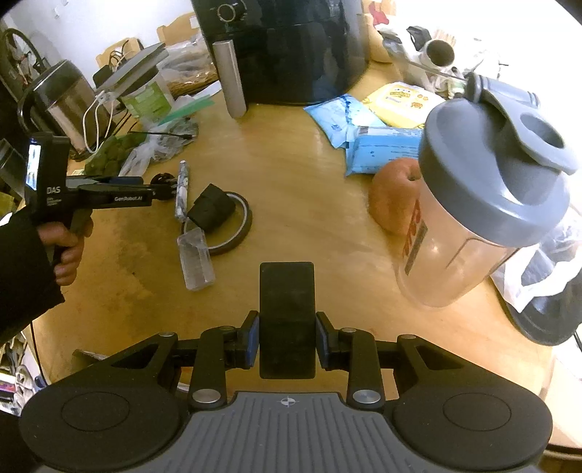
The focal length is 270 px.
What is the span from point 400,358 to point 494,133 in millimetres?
99

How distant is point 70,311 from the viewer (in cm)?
31.4

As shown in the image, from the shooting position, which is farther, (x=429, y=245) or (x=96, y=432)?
(x=429, y=245)

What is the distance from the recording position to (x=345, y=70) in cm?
35.7

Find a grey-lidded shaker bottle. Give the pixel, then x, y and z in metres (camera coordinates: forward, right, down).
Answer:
(484, 197), at (0.088, 0.079, -0.023)

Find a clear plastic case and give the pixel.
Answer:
(195, 260)

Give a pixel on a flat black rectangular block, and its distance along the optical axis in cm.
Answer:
(286, 317), 12.3 cm

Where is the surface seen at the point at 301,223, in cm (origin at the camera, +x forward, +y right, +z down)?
(30.2, 1.4, -3.2)

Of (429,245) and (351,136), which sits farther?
(351,136)

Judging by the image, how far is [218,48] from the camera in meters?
0.286

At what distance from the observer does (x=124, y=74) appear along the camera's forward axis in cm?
34.3

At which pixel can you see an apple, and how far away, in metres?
(395, 198), 0.232 metres

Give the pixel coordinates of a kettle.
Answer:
[62, 102]

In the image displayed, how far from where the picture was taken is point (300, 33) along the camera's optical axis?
0.941 feet

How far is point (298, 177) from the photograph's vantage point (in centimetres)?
33.4

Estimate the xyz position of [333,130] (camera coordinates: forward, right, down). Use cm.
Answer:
(34.0, 6.1, -16.7)

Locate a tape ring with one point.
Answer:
(233, 222)

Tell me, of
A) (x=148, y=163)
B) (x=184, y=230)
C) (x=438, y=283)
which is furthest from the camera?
(x=148, y=163)

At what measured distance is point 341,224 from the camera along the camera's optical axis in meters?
0.292

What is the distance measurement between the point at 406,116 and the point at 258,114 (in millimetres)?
242

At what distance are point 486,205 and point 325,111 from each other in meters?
0.340

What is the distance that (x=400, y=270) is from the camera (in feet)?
0.756

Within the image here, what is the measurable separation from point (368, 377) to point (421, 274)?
0.149 meters
